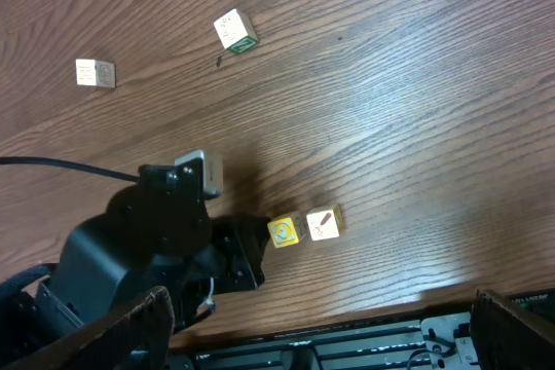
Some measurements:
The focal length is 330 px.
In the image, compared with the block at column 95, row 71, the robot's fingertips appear lower.
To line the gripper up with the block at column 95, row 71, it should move 0.275 meters left and 0.028 meters up.
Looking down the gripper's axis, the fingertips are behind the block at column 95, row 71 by 0.347 meters.
